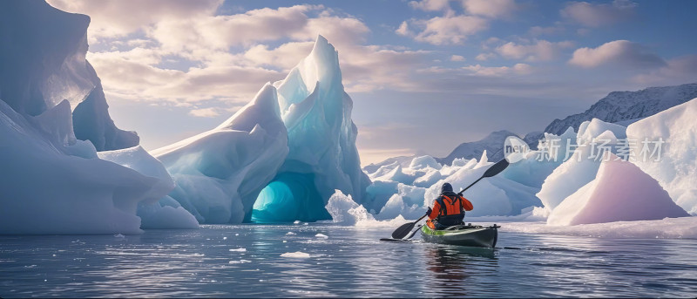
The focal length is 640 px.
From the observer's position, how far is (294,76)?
138ft

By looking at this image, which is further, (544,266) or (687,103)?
(687,103)

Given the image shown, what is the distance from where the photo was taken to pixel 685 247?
530 inches

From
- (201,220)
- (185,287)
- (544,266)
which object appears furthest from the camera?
(201,220)

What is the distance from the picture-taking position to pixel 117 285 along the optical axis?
22.7 ft

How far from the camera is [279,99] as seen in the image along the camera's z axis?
42.2 meters

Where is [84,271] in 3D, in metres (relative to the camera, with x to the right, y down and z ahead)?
(-3.48, 1.60, 8.36)

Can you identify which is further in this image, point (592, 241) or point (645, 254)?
point (592, 241)

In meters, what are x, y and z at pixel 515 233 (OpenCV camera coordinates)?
(5.53, 2.77, 21.06)

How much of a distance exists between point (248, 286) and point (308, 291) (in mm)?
788

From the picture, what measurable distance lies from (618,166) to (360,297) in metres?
16.2

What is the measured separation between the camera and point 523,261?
10.1 meters

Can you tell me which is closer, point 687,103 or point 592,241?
point 592,241

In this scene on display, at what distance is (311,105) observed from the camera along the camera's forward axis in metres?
37.4

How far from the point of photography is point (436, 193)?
37.1m

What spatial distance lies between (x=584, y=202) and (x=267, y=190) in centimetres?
3653

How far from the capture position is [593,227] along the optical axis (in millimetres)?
18641

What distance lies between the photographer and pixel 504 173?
44031 mm

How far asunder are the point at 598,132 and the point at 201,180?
19.1 metres

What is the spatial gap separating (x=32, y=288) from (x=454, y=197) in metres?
9.22

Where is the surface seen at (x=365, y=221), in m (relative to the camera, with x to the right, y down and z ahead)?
(0.87, 3.71, 32.56)

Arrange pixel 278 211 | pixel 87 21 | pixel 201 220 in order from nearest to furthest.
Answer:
pixel 87 21
pixel 201 220
pixel 278 211

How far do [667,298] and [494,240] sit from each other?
239 inches
